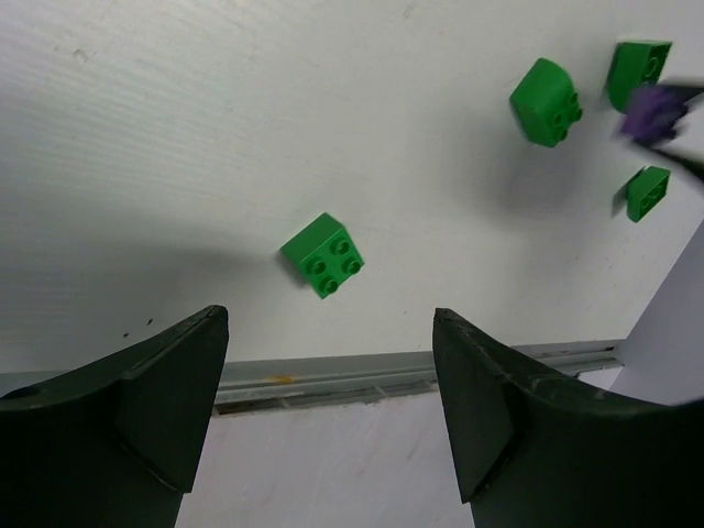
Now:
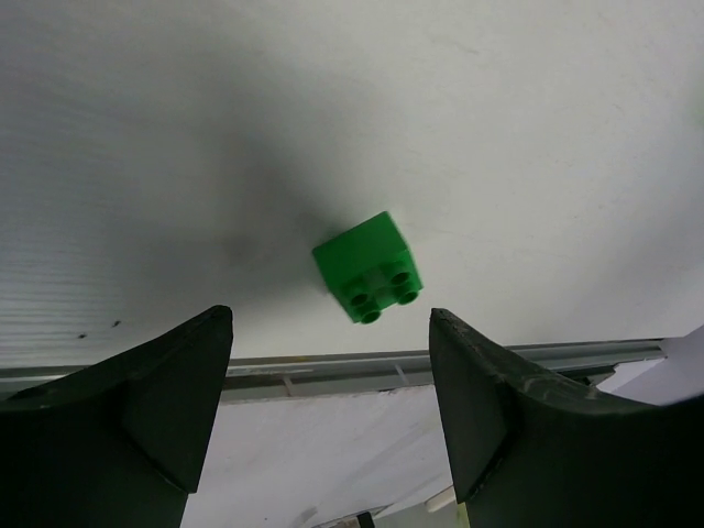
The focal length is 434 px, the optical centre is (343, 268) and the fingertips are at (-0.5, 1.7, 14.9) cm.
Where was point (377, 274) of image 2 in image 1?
[330, 253]
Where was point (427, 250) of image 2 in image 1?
[363, 245]
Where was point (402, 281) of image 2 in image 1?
[346, 251]
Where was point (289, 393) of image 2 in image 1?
[287, 408]
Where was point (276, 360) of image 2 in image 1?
[270, 380]
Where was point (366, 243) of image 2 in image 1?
[317, 235]
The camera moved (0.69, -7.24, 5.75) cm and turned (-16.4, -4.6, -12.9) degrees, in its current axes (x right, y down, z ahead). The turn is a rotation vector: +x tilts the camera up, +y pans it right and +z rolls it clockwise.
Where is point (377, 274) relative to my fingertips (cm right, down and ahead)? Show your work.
In image 1: (330, 253)
Lens distortion: small
Corrected for the turn = (330, 253) rotated by (16.4, 4.6, 12.9) degrees = (383, 126)
Shift in y = 126 - 274 = -148 px
Pixels from centre = 126 - 268 = -142 px
Depth = (focal length * move down - pixels from centre * move ahead) / shift = (434 * (-7.24) - (-142) * 5.75) / (-148) = (-3142.16 - (-816.5)) / (-148) = -2325.66 / (-148) = 15.7 cm
Right of the camera = (x - centre x) * depth / focal length = (377 - 343) * 15.7 / 434 = 1.2 cm
Down from the camera = (y - centre y) * depth / focal length = (274 - 268) * 15.7 / 434 = 0.2 cm
Offset = (right, down, depth) - fingertips = (1.2, 0.2, 15.7) - (-0.5, 1.7, 14.9) = (1.7, -1.5, 0.8) cm
Is that point where the fingertips would close? no
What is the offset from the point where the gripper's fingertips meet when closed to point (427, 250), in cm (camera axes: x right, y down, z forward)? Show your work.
In image 1: (363, 245)
Lens distortion: small
Corrected for the turn = (363, 245) rotated by (16.4, 4.6, 12.9) degrees = (420, 125)
Shift in y = 125 - 250 = -125 px
Pixels from centre = 125 - 268 = -143 px
Depth = (focal length * move down - pixels from centre * move ahead) / shift = (434 * (-7.24) - (-143) * 5.75) / (-125) = (-3142.16 - (-822.25)) / (-125) = -2319.91 / (-125) = 18.6 cm
Right of the camera = (x - centre x) * depth / focal length = (427 - 343) * 18.6 / 434 = 3.6 cm
Down from the camera = (y - centre y) * depth / focal length = (250 - 268) * 18.6 / 434 = -0.8 cm
Offset = (right, down, depth) - fingertips = (3.6, -0.8, 18.6) - (-0.5, 1.7, 14.9) = (4.1, -2.5, 3.7) cm
Is that point where the fingertips would close? no
